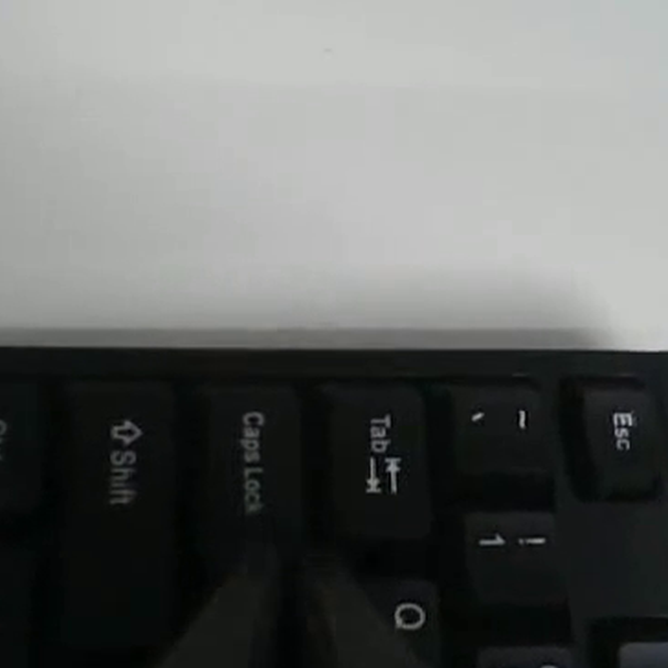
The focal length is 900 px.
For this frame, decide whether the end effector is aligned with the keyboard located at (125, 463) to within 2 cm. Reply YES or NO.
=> NO
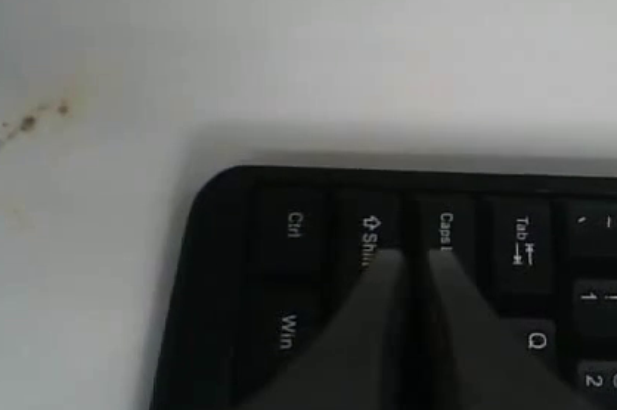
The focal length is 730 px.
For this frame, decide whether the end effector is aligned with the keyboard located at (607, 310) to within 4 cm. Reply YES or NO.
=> NO
